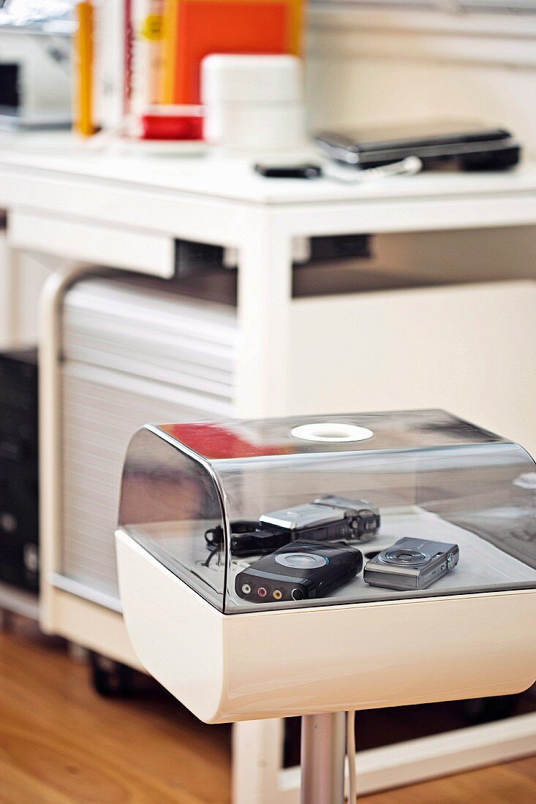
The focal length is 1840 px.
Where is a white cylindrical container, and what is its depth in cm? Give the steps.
Location: (253, 101)
Edge pixels: (201, 81), (303, 120)
Span in pixels = sqrt((303 - 201)**2 + (120 - 81)**2) = 109 px
Physical span ~ 15.5 cm
Distance from the camera = focal length * physical span / span in pixels = 1840 * 15.5 / 109 = 261.7 cm
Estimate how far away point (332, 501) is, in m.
1.74
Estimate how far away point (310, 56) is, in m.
2.91
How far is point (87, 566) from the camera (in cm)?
252.8
